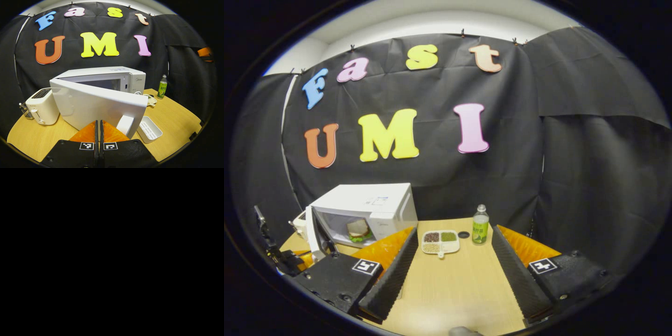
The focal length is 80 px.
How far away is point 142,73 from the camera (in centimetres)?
31.8

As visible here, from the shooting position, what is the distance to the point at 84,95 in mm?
156

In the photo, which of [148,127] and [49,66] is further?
[49,66]

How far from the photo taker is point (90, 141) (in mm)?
69

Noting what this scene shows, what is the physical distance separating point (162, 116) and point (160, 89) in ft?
0.768

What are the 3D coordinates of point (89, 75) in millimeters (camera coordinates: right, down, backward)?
(-81, -35, -280)

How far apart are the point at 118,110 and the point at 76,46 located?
0.662 meters

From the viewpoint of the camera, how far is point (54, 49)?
0.481 m

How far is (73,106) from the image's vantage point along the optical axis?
19.2 centimetres

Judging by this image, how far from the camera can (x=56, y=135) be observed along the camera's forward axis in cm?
20.7

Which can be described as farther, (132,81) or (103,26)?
(103,26)

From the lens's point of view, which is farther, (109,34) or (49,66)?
(109,34)

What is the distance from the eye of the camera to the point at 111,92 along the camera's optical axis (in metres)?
0.144

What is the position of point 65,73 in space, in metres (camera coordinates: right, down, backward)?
(-0.227, -0.063, -0.341)

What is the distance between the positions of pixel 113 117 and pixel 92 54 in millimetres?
625

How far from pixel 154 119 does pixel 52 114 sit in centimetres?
49.8

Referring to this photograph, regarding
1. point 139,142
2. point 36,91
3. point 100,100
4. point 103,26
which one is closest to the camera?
point 139,142

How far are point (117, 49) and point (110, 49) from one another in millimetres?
61

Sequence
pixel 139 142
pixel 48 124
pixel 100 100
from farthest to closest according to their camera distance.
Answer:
pixel 48 124 → pixel 100 100 → pixel 139 142

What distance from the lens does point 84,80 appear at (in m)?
0.281

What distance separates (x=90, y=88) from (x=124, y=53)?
672 millimetres

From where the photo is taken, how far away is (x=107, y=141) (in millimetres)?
71

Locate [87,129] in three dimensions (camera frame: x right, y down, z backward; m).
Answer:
(-0.034, 0.078, -0.098)
